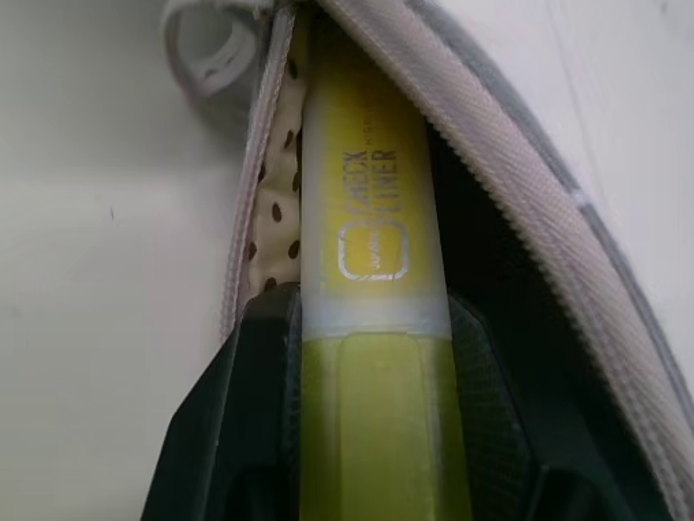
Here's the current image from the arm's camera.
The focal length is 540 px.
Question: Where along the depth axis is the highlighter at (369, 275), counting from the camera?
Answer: Approximately 90 millimeters

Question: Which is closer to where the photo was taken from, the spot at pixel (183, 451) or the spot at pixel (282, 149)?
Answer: The spot at pixel (183, 451)

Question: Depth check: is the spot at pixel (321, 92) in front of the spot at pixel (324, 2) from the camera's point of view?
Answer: No

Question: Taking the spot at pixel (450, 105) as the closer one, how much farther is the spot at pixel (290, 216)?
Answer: Approximately 31 millimeters

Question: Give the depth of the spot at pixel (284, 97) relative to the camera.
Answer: Approximately 95 millimeters

